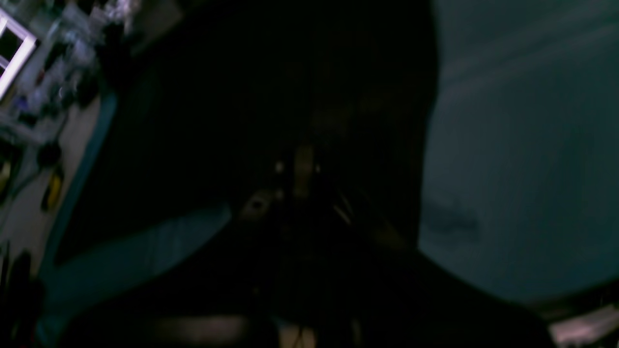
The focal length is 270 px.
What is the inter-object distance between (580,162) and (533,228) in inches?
2.30

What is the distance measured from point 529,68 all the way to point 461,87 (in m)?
0.05

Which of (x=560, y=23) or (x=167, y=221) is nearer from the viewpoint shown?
(x=560, y=23)

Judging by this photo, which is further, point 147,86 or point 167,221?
point 147,86

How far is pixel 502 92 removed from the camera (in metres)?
0.23

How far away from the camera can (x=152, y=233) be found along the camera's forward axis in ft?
1.34

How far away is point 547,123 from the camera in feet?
0.67

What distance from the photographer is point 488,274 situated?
192mm

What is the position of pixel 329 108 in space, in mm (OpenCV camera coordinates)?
(23, -79, 317)

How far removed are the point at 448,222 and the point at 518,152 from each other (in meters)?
0.08

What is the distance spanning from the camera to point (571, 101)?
20.1 centimetres

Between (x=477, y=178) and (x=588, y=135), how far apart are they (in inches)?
3.06

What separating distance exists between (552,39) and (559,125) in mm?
81

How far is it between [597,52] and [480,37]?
0.285 feet

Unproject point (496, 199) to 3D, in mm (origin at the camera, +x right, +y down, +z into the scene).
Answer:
(145, 19, 205)

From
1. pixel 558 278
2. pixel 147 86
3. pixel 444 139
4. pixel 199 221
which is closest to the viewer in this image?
pixel 558 278

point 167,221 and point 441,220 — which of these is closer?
point 441,220

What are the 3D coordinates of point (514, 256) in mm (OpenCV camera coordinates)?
(145, 59, 188)

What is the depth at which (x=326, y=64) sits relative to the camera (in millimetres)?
344

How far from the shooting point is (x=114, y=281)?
411 mm

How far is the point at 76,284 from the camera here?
1.497 feet

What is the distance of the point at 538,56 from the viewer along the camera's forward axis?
22.2 cm

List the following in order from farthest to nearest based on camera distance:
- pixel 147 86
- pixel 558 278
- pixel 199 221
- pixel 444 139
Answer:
pixel 147 86
pixel 199 221
pixel 444 139
pixel 558 278
